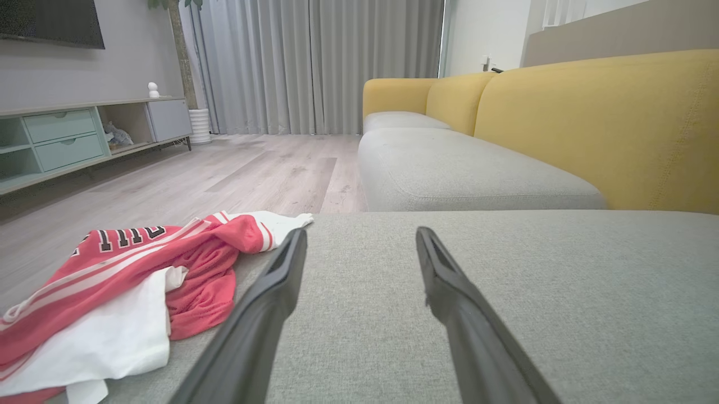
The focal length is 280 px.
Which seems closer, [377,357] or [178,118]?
[377,357]

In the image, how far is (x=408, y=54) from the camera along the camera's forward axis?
334.4 centimetres

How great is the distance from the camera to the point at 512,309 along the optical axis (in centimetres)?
24.0

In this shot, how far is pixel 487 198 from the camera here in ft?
2.114

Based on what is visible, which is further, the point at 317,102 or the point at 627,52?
the point at 317,102

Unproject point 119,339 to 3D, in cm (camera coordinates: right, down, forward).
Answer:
(-17.5, 9.0, 19.2)

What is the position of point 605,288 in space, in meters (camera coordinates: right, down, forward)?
(0.240, 0.071, 0.260)

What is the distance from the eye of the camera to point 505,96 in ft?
4.202

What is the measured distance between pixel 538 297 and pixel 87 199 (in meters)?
2.137

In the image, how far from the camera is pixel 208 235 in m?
0.262

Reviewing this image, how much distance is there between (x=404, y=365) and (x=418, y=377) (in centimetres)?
1.2

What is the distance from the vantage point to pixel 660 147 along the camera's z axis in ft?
1.962

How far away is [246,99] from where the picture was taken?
3.486 m

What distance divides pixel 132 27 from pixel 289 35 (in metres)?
1.582

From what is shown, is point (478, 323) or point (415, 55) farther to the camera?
point (415, 55)

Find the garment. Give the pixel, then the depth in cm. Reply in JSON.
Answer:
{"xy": [129, 275], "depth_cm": 21.6}

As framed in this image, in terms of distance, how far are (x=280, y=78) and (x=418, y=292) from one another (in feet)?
12.413

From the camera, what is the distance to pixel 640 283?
26.5 centimetres
